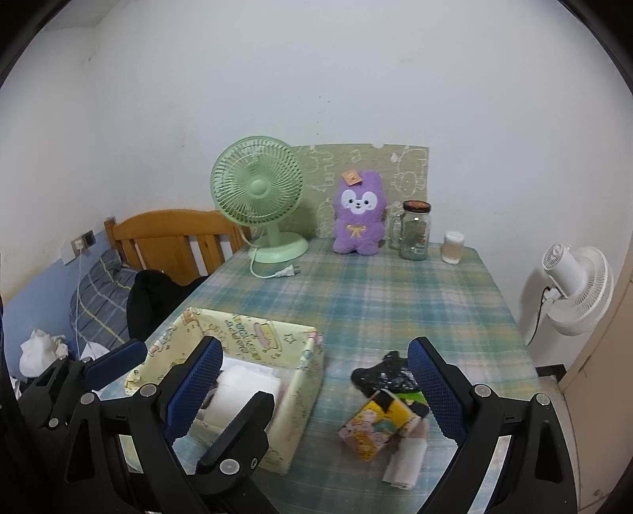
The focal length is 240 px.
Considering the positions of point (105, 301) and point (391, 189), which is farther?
point (105, 301)

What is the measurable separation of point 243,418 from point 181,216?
2.975ft

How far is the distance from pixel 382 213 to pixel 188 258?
2.527 ft

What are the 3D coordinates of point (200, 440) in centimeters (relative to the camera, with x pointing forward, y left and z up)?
(21.4, 13.5, -20.0)

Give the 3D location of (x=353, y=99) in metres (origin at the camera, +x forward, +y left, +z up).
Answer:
(0.514, -0.102, 0.452)

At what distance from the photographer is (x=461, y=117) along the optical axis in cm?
45.7

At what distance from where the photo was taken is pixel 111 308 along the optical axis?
0.745 meters

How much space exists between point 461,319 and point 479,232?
37.1 cm

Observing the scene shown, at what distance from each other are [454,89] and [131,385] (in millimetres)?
864

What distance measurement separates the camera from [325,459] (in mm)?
214

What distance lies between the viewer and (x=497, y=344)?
1.024 feet

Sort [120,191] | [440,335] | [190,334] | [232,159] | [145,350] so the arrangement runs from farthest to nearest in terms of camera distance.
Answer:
[120,191], [232,159], [440,335], [190,334], [145,350]

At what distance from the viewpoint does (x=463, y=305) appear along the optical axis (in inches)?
16.30

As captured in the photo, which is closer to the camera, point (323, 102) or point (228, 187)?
point (228, 187)

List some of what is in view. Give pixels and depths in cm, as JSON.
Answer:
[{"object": "white roll", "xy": [406, 463], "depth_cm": 18.7}, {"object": "table", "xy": [396, 301], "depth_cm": 45.0}, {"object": "yellow cartoon-print pack", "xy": [374, 425], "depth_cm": 21.1}]

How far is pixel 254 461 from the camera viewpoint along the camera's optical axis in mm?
72

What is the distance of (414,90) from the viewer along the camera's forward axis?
45.8 cm

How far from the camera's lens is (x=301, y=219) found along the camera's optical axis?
0.733 m
